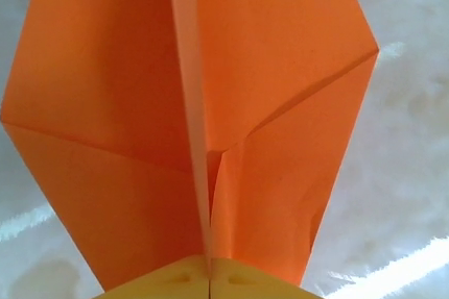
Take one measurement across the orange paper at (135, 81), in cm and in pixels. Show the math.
Physical span ≈ 12.3 cm
Endpoints: (8, 81), (368, 81)
Span in the image = 368 - 8 = 360 px
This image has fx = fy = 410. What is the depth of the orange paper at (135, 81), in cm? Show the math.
Distance from the camera = focal length × physical span / span in the image = 410 × 12.3 / 360 = 14.0 cm
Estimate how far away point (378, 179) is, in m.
0.147
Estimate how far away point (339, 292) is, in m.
0.149
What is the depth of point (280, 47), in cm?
14.3
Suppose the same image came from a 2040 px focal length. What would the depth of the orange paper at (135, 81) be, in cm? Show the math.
Distance from the camera = focal length × physical span / span in the image = 2040 × 12.3 / 360 = 69.7 cm
